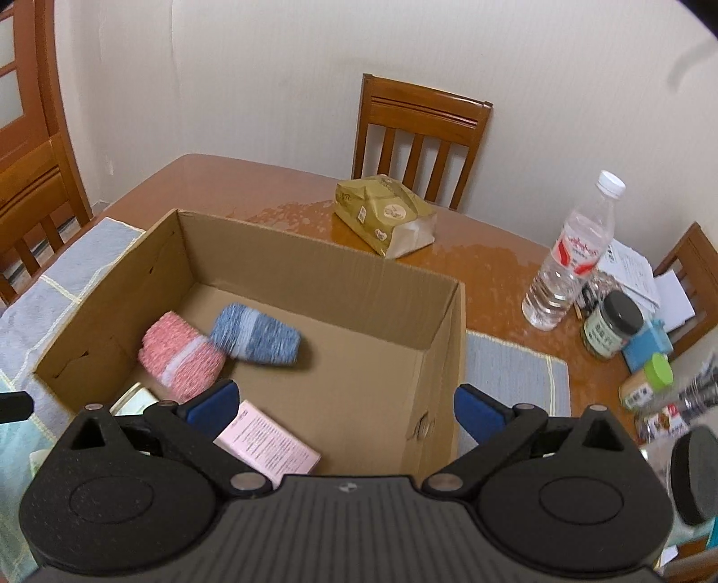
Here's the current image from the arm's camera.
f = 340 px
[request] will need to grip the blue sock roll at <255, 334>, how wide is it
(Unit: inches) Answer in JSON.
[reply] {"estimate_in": 1.8}
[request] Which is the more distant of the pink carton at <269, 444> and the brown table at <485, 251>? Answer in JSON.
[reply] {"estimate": "brown table"}
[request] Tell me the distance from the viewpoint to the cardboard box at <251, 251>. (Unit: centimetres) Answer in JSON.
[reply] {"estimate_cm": 30.7}
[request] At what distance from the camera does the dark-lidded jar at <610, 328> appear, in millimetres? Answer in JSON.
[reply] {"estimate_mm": 332}
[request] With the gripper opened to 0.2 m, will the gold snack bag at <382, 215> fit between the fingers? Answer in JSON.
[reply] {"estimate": true}
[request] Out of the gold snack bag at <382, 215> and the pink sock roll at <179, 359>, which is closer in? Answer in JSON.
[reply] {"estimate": "pink sock roll"}
